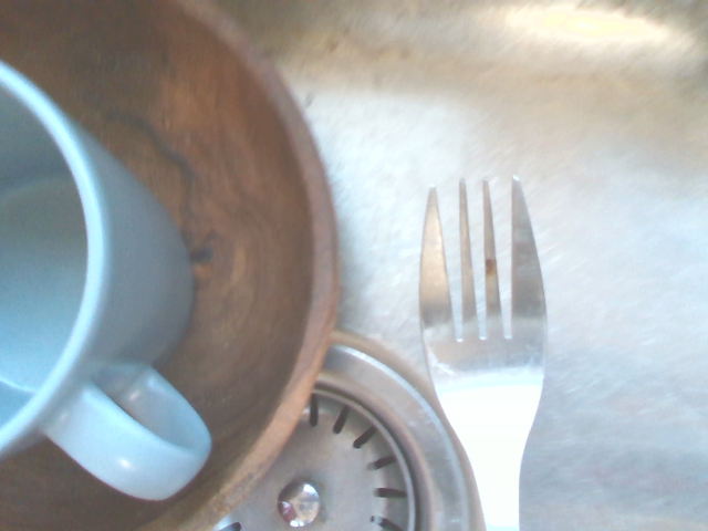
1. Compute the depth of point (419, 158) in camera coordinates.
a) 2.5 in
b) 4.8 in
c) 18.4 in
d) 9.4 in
d)
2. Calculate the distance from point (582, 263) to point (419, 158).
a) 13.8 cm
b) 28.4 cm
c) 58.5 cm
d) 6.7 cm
d)
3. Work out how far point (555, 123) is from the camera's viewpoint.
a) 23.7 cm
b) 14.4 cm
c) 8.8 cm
a)
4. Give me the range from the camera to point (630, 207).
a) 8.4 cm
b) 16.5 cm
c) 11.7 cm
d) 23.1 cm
d)
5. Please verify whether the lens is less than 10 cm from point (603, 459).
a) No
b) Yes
a)
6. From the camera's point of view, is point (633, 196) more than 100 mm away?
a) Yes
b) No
a)
